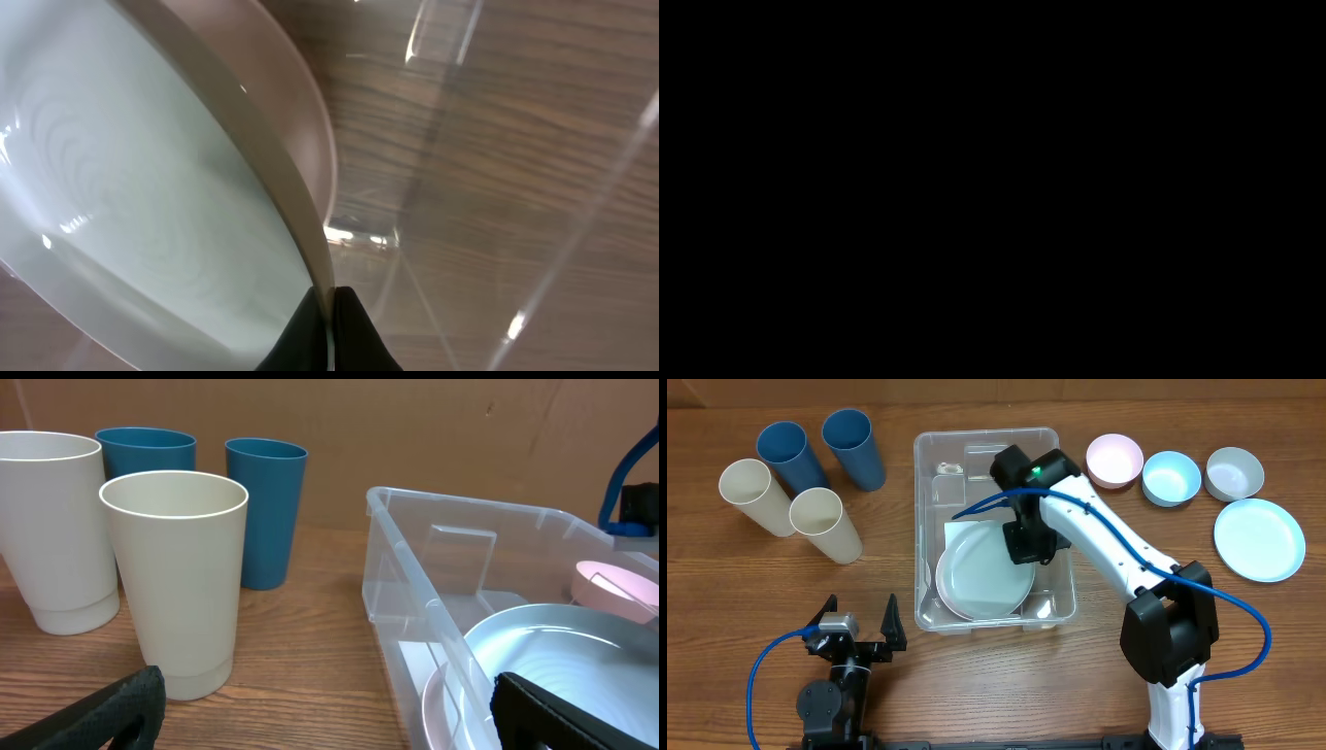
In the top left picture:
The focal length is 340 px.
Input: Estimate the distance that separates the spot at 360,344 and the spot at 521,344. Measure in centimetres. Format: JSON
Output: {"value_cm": 24.4}
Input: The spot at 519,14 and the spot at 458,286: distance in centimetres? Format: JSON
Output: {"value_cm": 15.9}
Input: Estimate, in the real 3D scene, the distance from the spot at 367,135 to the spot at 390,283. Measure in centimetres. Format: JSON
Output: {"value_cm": 10.3}
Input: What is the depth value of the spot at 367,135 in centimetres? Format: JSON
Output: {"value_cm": 17.3}
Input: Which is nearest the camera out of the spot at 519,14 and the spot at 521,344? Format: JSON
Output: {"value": "spot at 519,14"}
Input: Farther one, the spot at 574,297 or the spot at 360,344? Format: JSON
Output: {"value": "spot at 574,297"}
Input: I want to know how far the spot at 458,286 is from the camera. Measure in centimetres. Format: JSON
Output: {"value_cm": 21.9}
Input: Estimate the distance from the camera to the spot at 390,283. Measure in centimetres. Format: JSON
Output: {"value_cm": 21.8}
